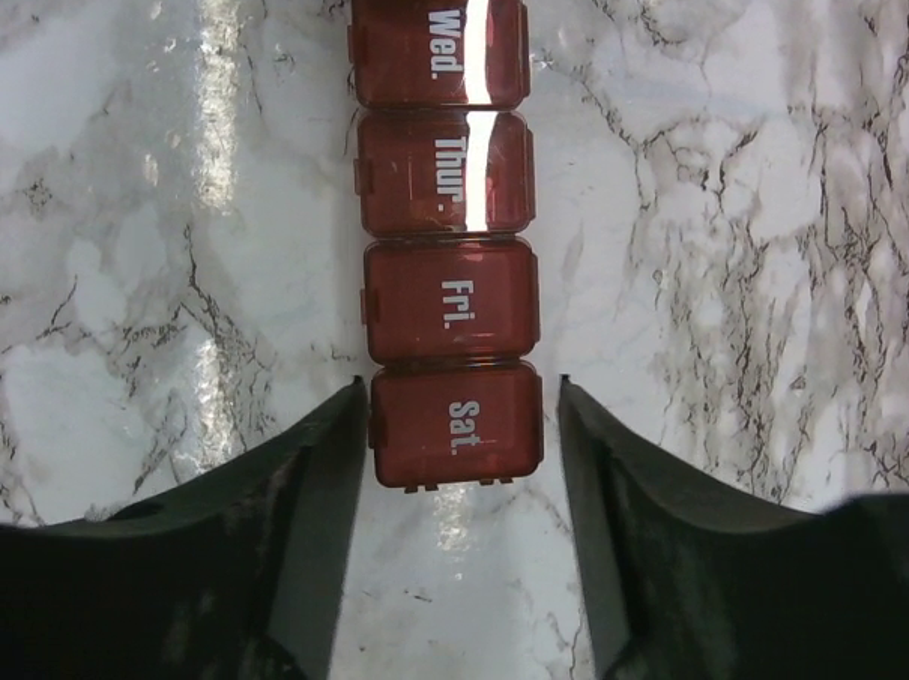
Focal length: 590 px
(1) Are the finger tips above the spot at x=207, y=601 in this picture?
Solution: yes
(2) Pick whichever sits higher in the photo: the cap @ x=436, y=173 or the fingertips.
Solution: the cap @ x=436, y=173
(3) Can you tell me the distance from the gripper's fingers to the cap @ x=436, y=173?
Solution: 5.6 cm
